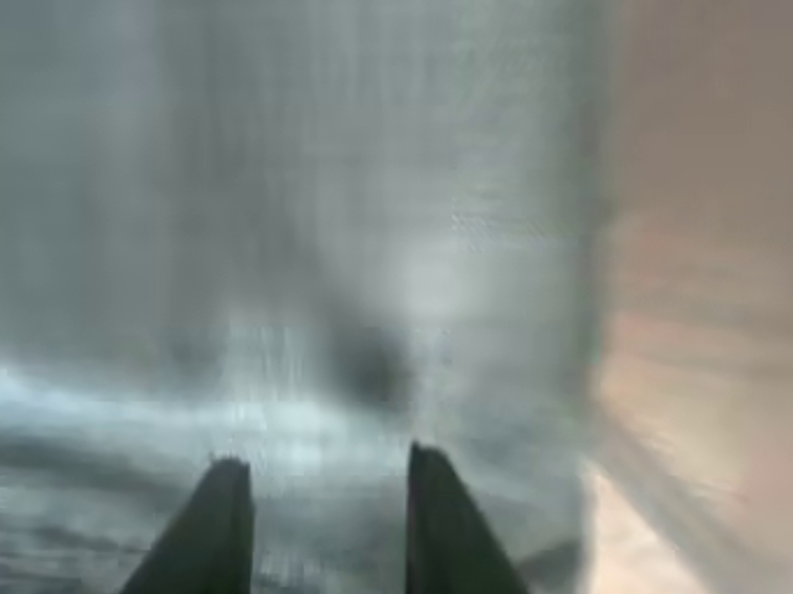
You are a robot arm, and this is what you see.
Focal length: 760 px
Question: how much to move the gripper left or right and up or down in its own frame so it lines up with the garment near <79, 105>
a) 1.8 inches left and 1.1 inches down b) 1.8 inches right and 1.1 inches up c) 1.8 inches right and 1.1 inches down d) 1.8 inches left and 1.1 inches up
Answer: d

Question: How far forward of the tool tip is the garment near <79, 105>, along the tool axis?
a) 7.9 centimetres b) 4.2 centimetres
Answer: a

